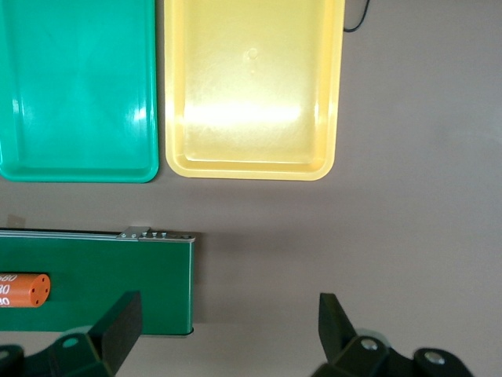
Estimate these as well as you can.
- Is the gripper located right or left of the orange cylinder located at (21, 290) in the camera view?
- right
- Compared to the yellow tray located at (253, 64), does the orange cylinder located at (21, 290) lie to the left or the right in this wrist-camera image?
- left
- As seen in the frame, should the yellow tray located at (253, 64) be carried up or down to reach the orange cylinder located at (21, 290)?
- down
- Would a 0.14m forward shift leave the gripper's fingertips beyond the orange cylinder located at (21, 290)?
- no
